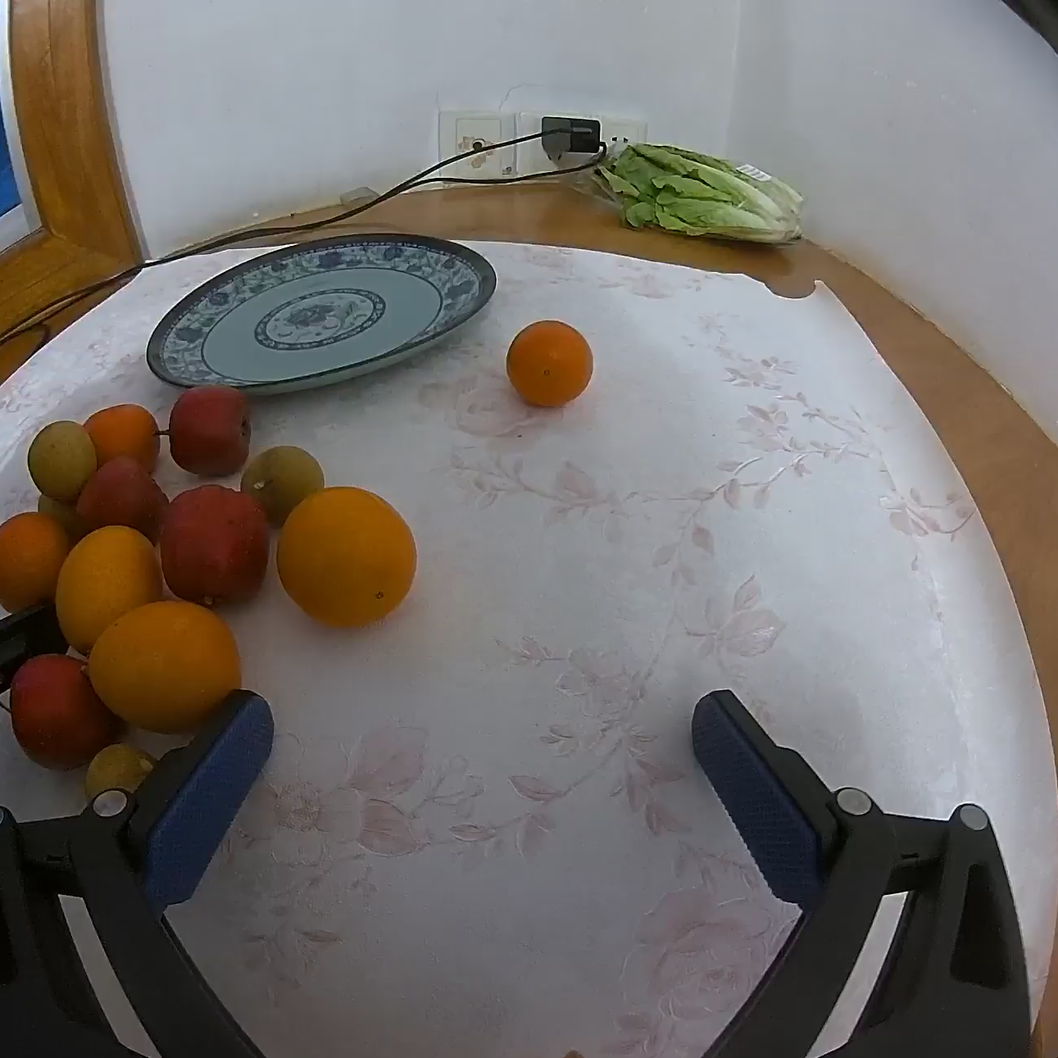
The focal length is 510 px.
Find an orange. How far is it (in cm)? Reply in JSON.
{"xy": [343, 545], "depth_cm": 11.1}
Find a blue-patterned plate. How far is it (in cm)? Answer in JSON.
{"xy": [334, 308], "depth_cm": 23.2}
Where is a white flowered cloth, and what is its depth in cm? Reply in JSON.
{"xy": [480, 852], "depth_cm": 9.5}
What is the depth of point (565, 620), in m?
0.13
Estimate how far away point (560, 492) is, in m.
0.16
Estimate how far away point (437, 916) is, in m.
0.09
